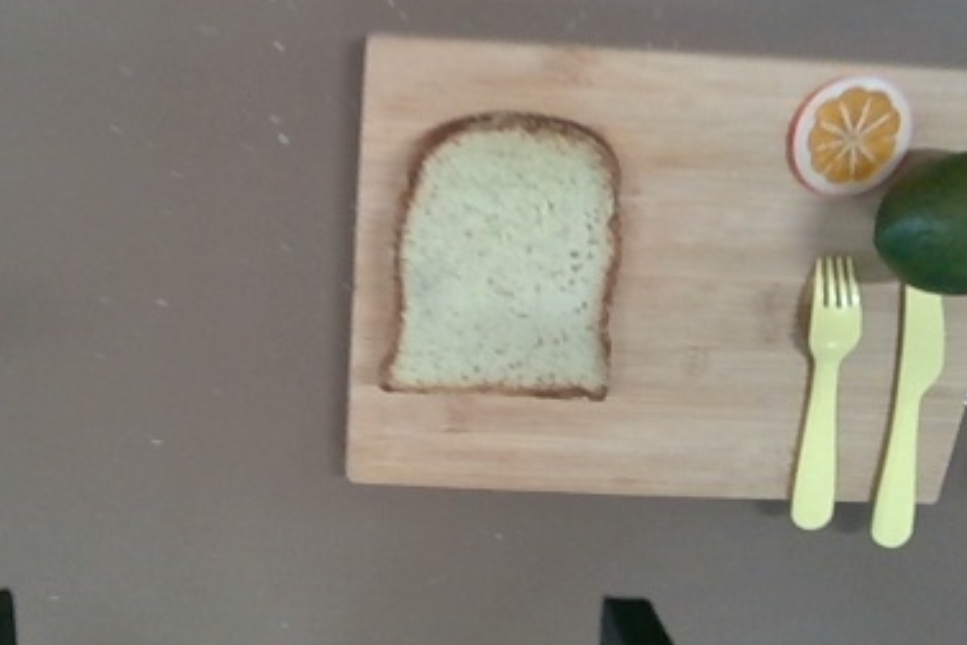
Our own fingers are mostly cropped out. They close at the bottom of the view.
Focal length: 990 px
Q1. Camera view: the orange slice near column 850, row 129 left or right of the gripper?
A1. My answer: right.

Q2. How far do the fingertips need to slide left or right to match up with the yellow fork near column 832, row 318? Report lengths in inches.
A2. Approximately 9.4 in right.

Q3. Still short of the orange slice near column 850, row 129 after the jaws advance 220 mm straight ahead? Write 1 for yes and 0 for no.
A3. 1

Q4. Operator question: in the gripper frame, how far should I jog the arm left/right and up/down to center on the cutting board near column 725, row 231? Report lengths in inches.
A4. It's 7.2 in right and 1.4 in up in the gripper's frame.

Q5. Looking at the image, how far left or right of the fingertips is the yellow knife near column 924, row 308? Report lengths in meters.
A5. Probably 0.289 m right.

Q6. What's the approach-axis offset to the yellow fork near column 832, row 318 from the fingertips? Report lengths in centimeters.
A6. I'd say 32.8 cm.

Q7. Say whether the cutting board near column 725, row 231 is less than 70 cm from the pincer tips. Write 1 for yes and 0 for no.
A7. 1

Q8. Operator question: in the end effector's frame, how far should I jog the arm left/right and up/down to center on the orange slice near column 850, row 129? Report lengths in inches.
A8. The in-plane displacement from the gripper axis to the orange slice near column 850, row 129 amounts to 9.3 in right and 3.4 in up.

